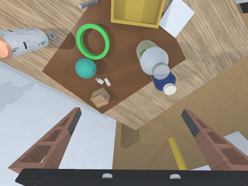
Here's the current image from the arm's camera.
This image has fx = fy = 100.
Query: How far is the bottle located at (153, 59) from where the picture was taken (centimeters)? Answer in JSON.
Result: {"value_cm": 20.2}
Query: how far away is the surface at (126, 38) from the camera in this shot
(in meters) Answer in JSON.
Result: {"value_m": 0.310}
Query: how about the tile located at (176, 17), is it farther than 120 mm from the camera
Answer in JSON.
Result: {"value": true}
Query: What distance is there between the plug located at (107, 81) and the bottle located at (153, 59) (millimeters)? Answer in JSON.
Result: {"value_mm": 225}
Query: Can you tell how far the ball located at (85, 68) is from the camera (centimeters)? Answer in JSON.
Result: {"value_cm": 30.3}
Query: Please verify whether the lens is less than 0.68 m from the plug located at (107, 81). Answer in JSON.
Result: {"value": true}
